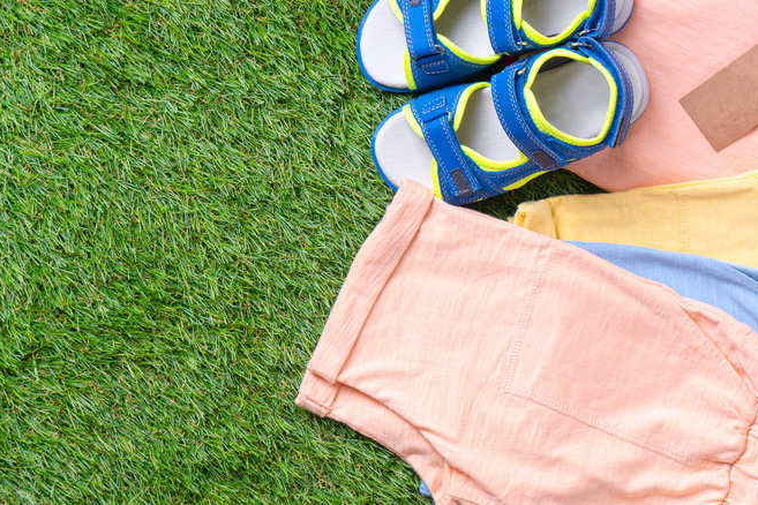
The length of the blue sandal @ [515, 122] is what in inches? 7.3 inches.
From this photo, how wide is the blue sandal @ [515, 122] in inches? 2.8 inches.
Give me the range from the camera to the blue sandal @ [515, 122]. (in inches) 18.6 inches.
